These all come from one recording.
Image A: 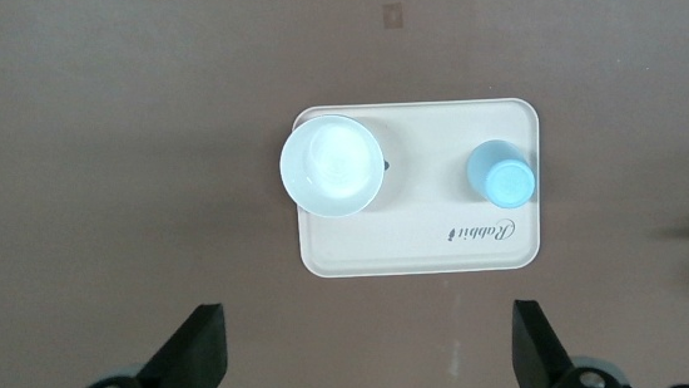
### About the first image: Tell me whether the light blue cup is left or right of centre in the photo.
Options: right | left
right

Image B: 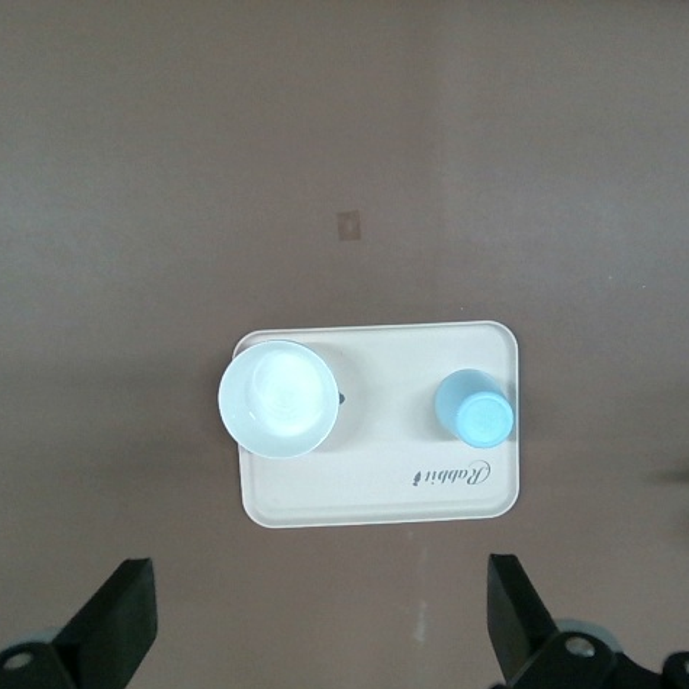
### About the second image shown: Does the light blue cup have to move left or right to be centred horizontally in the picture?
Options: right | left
left

